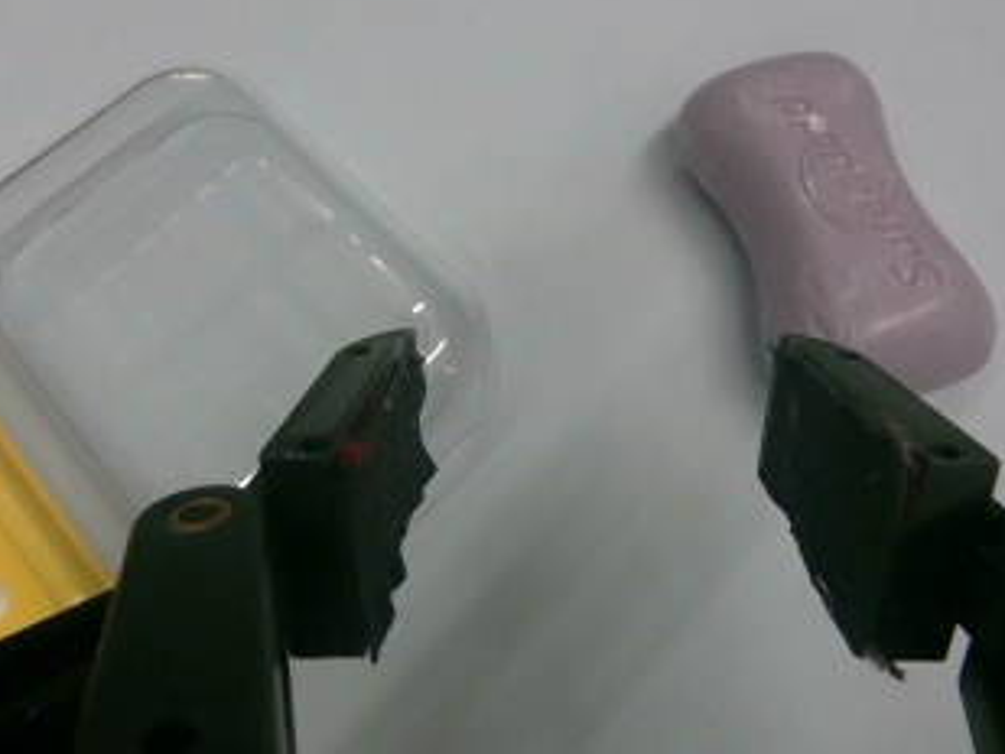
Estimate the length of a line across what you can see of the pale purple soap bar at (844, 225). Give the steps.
Real span ≈ 3.8 cm
Edge pixels: (754, 275), (908, 190)
Apparent span = √((908 − 754)² + (275 − 190)²) = 176 px
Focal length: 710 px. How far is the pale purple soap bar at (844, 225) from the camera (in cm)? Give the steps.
Distance = focal length × real span / apparent span = 710 × 3.8 / 176 = 15.3 cm
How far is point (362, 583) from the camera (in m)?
0.075
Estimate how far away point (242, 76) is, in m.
0.216
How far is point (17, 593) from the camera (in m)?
0.159
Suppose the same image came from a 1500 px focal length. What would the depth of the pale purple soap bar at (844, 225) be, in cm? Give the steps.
Distance = focal length × real span / apparent span = 1500 × 3.8 / 176 = 32.4 cm
